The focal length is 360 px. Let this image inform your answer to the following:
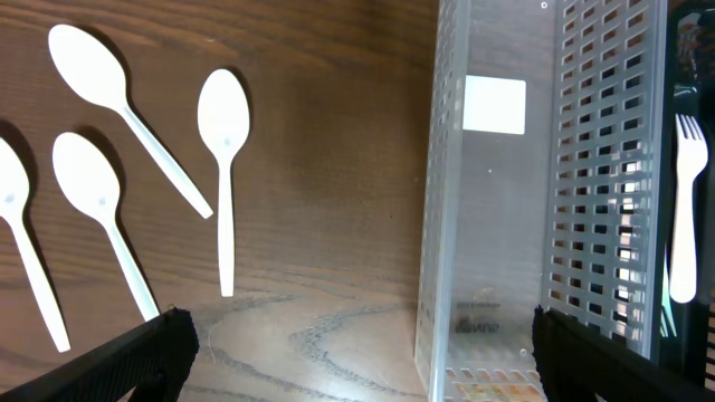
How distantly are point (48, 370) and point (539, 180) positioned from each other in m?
0.41

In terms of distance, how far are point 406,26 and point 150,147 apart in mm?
223

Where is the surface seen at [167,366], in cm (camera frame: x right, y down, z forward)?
(-4.5, 3.9, 8.4)

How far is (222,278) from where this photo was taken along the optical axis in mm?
277

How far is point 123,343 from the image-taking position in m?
0.07

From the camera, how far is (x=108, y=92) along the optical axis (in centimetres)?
26.8

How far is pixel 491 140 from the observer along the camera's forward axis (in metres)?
0.30

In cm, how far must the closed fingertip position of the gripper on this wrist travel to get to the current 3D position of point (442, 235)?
12.0

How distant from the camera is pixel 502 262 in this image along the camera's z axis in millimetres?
300

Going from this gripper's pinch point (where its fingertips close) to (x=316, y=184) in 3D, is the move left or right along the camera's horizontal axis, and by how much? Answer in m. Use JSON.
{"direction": "left", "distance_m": 0.033}

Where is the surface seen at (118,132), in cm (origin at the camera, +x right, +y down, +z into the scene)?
(-18.1, -5.2, 27.1)

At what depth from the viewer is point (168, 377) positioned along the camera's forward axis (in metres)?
0.08

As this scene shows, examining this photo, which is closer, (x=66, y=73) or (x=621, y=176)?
(x=621, y=176)

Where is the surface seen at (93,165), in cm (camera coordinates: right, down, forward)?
(-19.6, -2.6, 26.5)

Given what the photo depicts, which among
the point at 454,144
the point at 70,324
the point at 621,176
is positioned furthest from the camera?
the point at 70,324

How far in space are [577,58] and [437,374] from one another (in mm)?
263

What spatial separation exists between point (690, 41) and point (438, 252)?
0.891ft

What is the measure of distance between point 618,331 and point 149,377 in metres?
0.26

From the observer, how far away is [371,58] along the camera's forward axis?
29.2 centimetres

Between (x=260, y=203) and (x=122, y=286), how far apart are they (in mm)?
119

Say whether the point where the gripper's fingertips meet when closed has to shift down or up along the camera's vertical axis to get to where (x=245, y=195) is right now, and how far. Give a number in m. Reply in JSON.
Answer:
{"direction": "up", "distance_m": 0.038}

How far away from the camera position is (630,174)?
0.22 meters

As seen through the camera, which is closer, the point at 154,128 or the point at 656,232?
the point at 656,232

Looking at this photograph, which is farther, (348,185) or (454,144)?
(348,185)

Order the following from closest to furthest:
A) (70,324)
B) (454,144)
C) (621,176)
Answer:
(454,144), (621,176), (70,324)

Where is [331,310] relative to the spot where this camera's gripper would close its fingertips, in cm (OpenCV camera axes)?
(-2.1, 5.3, 19.0)

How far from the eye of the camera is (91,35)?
0.27 metres
